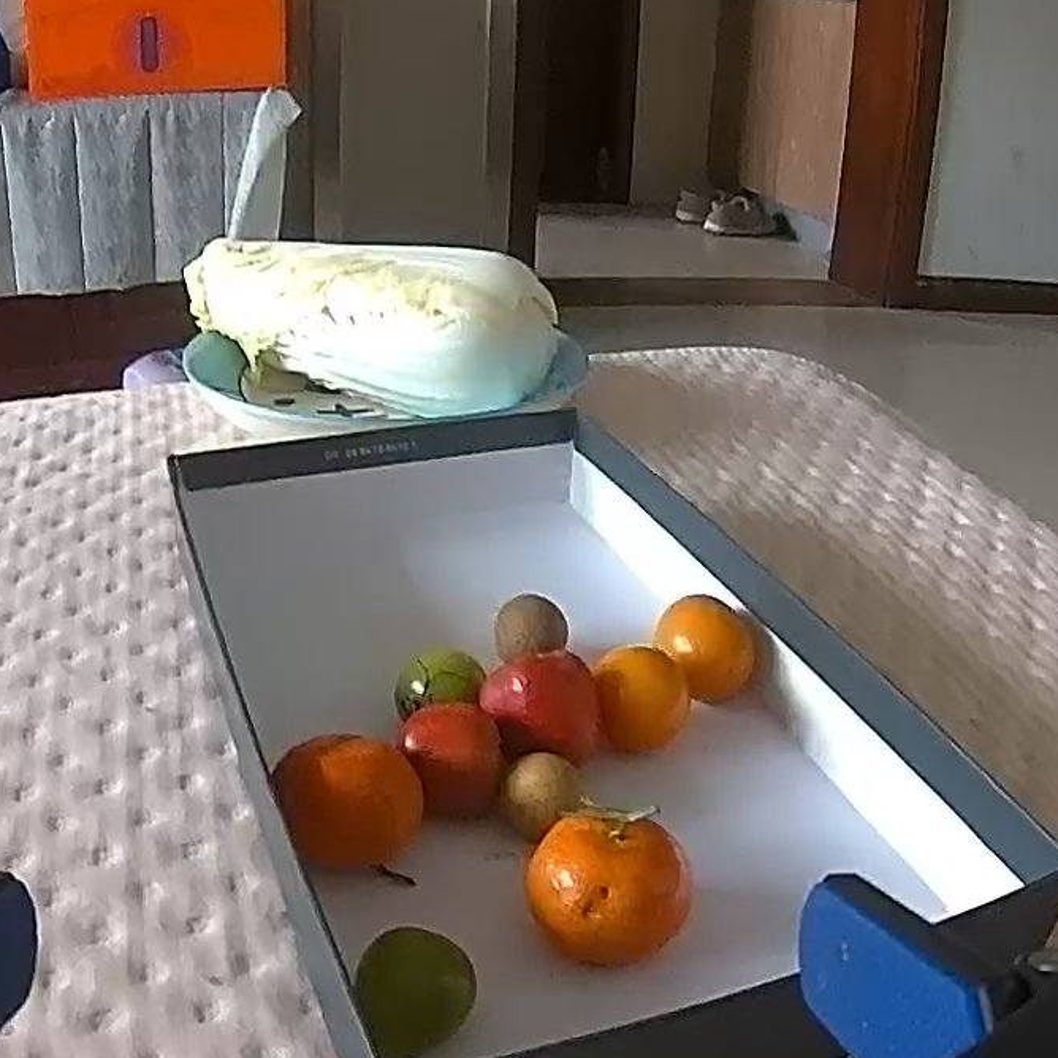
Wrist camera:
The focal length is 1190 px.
Query: To bring the red apple at (542, 697) to the dark shallow box at (330, 555), is the motion to the right or to the left in the image?
Result: left
Query: From what you can see, is the red apple at (542, 697) too wide to fit between fingers opened to 5 centimeters?
Result: no
